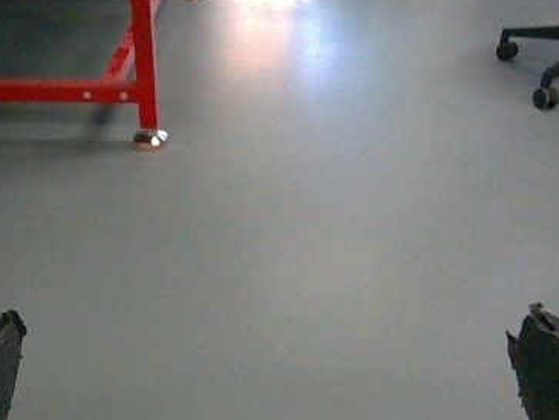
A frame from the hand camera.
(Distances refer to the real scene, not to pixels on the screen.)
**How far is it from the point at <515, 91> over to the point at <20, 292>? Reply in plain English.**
Approximately 149 cm.

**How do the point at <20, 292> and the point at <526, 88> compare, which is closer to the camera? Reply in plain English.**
Pretty sure it's the point at <20, 292>.

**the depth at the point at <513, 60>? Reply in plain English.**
209 cm from the camera.

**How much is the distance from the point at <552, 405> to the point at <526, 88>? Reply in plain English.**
Around 195 cm, point to point.

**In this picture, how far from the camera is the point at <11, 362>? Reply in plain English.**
It's roughly 10 cm from the lens.

